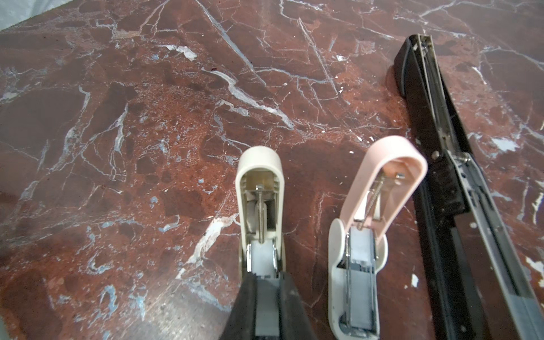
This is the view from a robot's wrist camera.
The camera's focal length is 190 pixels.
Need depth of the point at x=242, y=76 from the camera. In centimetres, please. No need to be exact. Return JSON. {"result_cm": 21}
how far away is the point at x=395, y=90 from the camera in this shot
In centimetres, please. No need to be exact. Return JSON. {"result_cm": 20}
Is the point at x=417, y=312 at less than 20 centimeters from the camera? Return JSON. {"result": true}
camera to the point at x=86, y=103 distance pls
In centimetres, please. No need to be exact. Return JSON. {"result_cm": 20}
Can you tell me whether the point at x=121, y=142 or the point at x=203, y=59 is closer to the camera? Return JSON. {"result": "point at x=121, y=142"}
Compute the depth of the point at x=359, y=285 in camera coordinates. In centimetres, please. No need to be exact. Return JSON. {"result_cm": 11}
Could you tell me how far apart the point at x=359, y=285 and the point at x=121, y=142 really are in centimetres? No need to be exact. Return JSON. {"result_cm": 21}
